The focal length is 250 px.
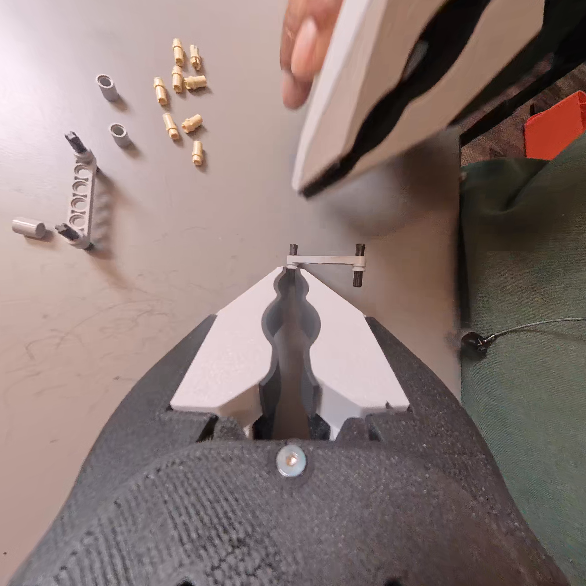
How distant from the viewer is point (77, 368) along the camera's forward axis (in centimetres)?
11.3

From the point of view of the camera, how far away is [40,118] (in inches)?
4.69

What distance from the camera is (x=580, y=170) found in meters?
0.150

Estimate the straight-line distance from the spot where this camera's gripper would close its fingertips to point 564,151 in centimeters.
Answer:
20.3

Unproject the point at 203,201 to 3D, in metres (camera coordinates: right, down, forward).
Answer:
(-0.052, -0.053, 0.143)

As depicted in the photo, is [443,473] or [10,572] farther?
[10,572]

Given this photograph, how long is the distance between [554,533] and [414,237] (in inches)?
7.46

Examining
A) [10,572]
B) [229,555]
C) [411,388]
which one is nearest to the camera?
[229,555]

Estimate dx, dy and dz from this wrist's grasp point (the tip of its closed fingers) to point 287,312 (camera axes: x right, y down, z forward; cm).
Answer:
(-0.4, 2.7, 0.1)

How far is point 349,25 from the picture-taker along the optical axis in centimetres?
7.4

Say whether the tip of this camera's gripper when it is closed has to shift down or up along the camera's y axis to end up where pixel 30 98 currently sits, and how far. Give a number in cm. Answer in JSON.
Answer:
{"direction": "up", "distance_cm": 8.0}

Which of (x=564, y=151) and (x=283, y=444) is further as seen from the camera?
(x=564, y=151)

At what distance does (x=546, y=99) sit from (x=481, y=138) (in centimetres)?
89.6

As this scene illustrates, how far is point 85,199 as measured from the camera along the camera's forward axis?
0.113 m

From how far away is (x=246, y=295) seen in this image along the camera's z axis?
107 millimetres

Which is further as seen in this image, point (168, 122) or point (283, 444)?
point (168, 122)

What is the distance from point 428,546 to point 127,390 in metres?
0.130

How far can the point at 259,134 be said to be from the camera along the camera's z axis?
0.527ft

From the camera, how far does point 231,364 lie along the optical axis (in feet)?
0.248

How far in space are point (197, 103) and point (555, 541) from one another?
1.032ft

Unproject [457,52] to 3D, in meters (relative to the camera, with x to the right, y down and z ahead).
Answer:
(0.058, -0.084, 0.086)

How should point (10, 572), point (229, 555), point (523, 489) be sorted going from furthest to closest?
point (523, 489) > point (10, 572) > point (229, 555)

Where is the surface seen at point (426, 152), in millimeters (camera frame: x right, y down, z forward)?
(118, -123, 216)

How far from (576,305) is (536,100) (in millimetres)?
2655

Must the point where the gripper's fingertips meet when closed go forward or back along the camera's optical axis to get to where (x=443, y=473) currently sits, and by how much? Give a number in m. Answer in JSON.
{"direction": "back", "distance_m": 0.101}

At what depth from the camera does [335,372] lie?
0.241ft

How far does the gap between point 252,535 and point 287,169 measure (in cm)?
17.5
